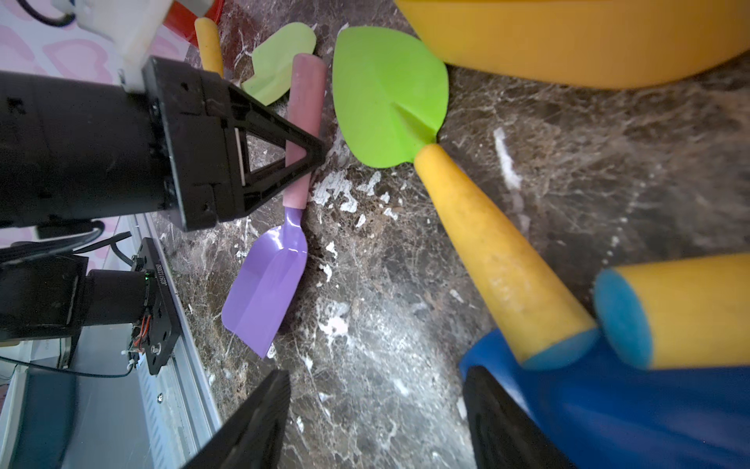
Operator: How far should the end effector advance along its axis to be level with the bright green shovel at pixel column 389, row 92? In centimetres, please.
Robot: Roughly 11.2cm.
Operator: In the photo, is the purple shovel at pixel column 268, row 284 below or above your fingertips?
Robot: Above.
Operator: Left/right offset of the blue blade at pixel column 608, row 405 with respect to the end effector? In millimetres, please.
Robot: 76mm to the right.
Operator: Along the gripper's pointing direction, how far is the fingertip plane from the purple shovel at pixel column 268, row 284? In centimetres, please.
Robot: Roughly 9.7cm.
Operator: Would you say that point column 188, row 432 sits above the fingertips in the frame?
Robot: No.
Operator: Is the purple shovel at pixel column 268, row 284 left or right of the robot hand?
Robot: Left.
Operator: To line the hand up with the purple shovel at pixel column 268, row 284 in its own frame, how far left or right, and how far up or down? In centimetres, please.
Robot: 7.9cm to the left / 3.0cm down.
